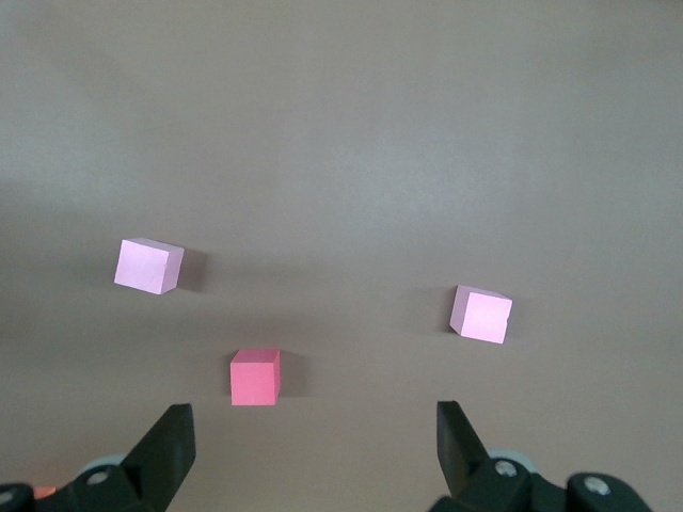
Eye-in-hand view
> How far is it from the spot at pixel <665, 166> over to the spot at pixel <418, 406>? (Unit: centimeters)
51
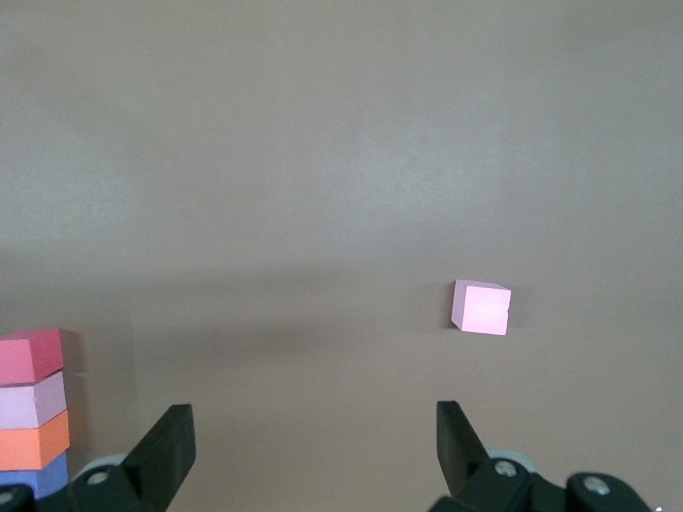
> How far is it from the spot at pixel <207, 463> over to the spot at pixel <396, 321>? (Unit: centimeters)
36
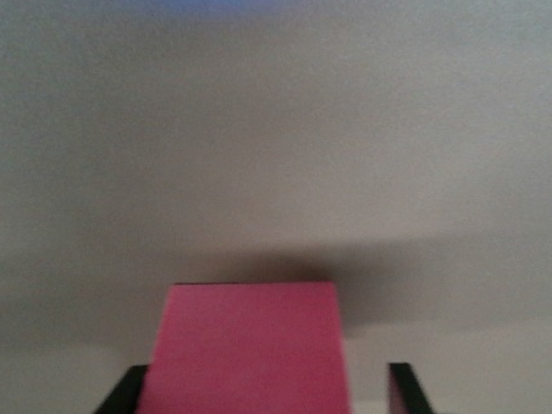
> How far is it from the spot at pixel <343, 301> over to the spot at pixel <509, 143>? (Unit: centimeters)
8
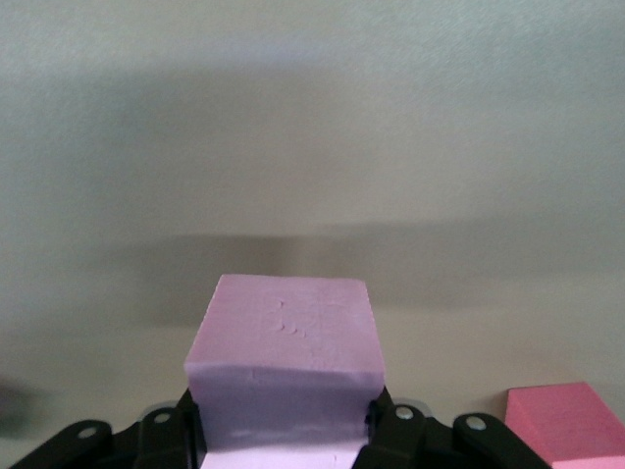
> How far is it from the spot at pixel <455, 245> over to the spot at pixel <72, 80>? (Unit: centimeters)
24
